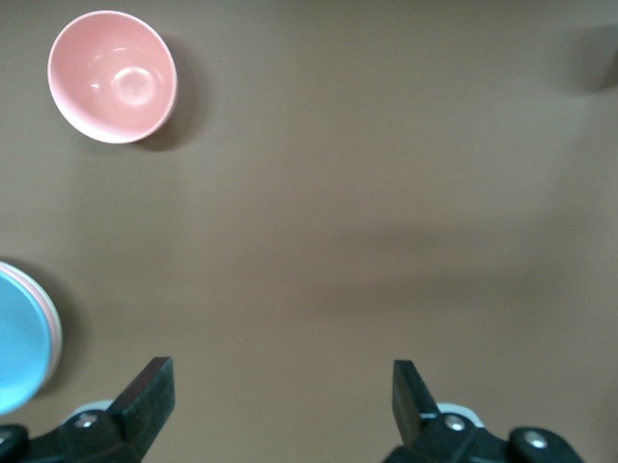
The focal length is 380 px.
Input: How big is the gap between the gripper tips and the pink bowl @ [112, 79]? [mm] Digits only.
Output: 438
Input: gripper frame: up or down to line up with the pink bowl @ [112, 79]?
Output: up
